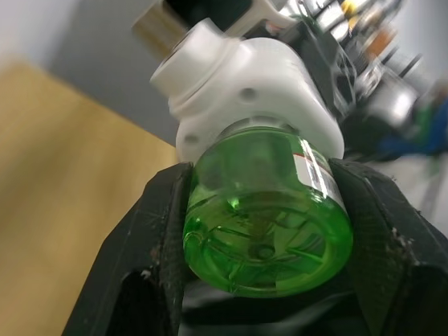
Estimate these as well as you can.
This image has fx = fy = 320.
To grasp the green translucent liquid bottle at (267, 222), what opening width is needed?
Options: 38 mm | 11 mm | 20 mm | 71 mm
38 mm
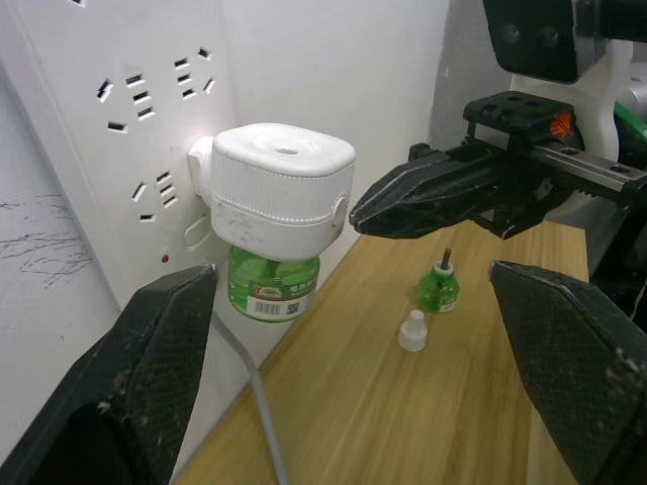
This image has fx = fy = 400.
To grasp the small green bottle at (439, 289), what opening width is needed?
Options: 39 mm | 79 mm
39 mm
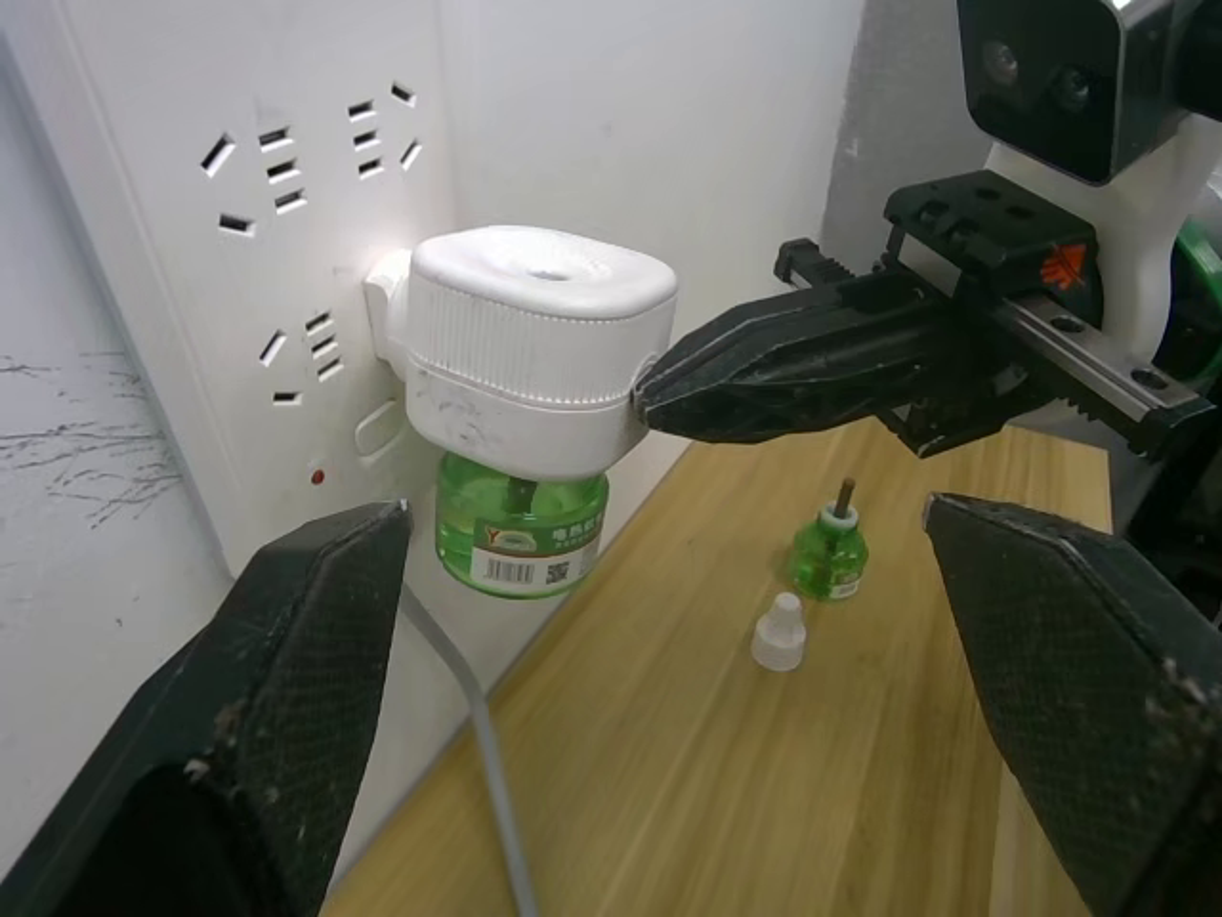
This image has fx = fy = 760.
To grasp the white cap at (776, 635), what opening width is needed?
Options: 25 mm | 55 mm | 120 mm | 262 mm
25 mm
